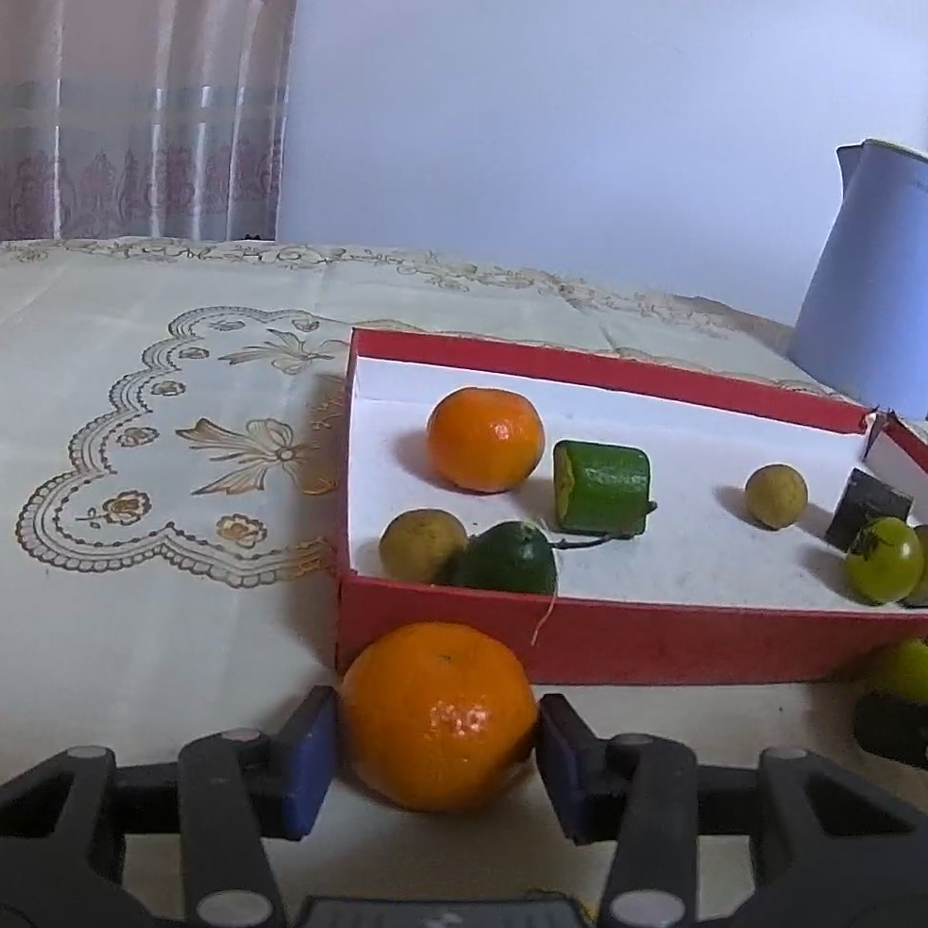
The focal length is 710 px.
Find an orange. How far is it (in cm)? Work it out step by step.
Pixel: (439, 703)
Opposite edges: (341, 717), (536, 717)
Span in pixels = 536 - 341 = 195 px
Actual span ~ 3.9 cm
Distance from the camera = focal length * actual span / span in pixels = 710 * 3.9 / 195 = 14.2 cm
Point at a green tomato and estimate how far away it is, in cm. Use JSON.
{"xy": [885, 563], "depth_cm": 23.6}
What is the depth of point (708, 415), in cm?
35.0
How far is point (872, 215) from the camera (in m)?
0.460
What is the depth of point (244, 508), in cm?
23.9
